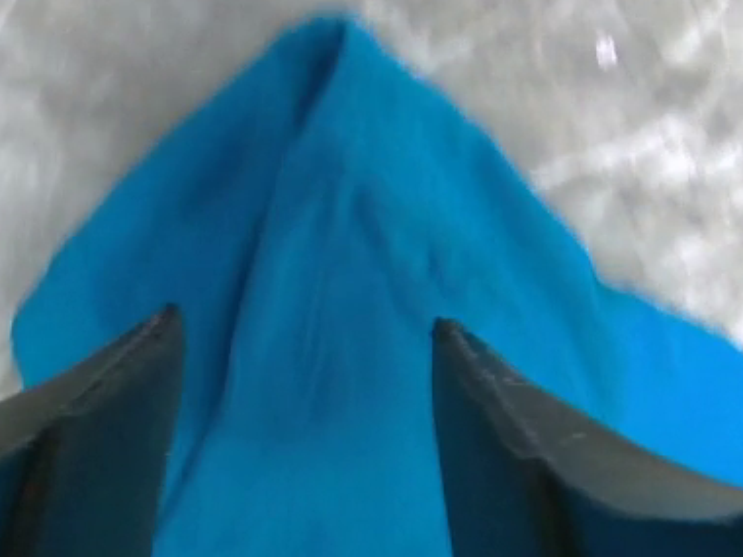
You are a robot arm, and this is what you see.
1. Would a 9cm advance of the TCP along its approach vector fall short of the fabric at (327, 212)?
No.
2. From the jaws, how far left or right is the fabric (centimeters)?
right by 0.3
